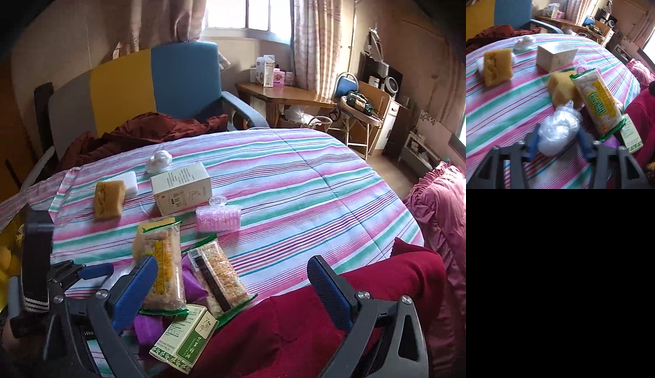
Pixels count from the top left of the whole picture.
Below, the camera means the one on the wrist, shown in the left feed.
* **the pink roller at 219,218 breadth:** 4 centimetres
* **the white box at 180,186 breadth:** 10 centimetres
* **direct distance the pink roller at 219,218–the red blanket at 320,320:** 18 centimetres
